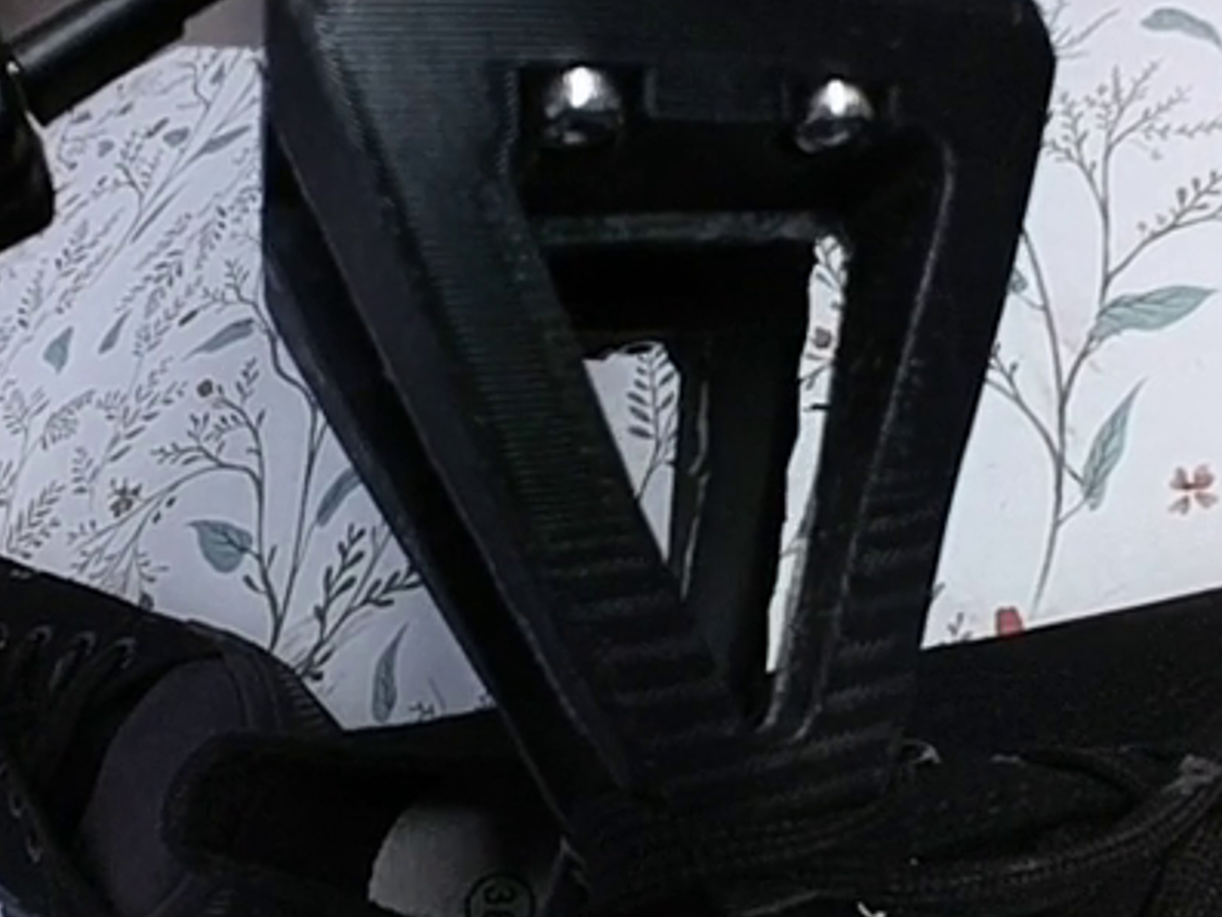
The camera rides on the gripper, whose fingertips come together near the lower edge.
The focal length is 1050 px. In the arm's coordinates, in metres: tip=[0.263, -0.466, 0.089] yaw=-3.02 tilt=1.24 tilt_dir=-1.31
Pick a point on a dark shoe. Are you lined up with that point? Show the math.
Dark shoe: pixel (44, 706)
Where the gripper would land, going straight down: (638, 881)
Gap right in the image ~ -0.157 m
Gap up in the image ~ 0.053 m
Image right, in the arm's axes = (cos(yaw), sin(yaw)) = (cos(-3.02), sin(-3.02)) = (-0.993, -0.121)
Image up, in the arm's axes = (-sin(yaw), cos(yaw)) = (0.121, -0.993)
Move = gap right * image right + gap up * image up = -0.157 * (-0.993, -0.121) + 0.053 * (0.121, -0.993) = (0.162, -0.034) m
Target = tip + move = (0.263, -0.466) + (0.162, -0.034) = (0.425, -0.500) m
Distance to move = sqrt(0.162**2 + (-0.034)**2) = 0.166 m
Lined up (within 0.02 m)? 0.166 >= 0.02, so no
